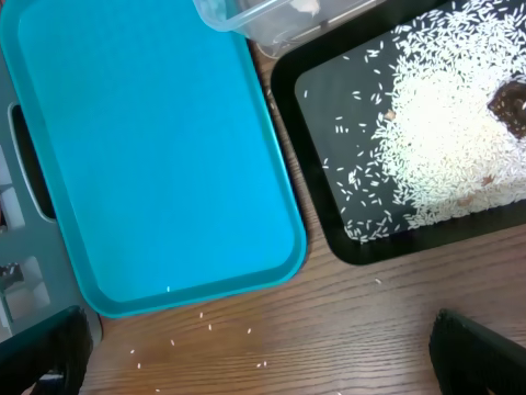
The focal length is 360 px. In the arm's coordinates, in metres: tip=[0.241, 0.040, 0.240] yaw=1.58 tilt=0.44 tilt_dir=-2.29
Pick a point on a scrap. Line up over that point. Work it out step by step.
Scrap: at (519, 106)
Going straight down, the gripper lands at: (350, 199)
Error right in the picture ≈ 0.118 m
Error up in the picture ≈ 0.077 m
Picture right, in the arm's axes = (cos(yaw), sin(yaw)) = (cos(1.58), sin(1.58)) = (-0.009, 1.000)
Picture up, in the arm's axes = (-sin(yaw), cos(yaw)) = (-1.000, -0.009)
Move = error right × picture right + error up × picture up = 0.118 × (-0.009, 1.000) + 0.077 × (-1.000, -0.009) = (-0.078, 0.117) m
Target = tip + move = (0.241, 0.040) + (-0.078, 0.117) = (0.163, 0.157) m
Length of the move = √((-0.078)² + 0.117²) = 0.141 m
Lined up already (within 0.02 m)? 0.141 ≥ 0.02, so no
